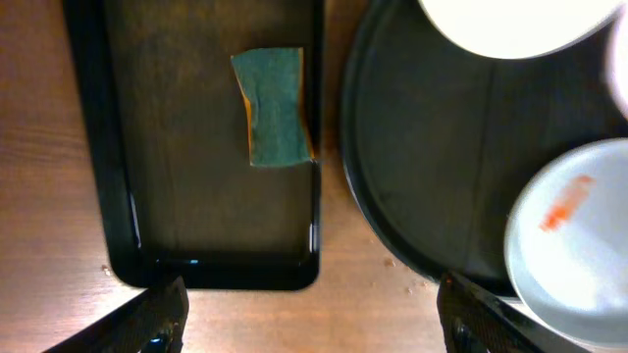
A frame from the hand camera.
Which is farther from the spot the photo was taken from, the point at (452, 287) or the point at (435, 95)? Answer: point at (435, 95)
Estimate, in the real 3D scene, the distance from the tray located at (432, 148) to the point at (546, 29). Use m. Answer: 0.129
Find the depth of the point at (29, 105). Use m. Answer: 0.288
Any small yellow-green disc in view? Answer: nope
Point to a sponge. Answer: (273, 106)
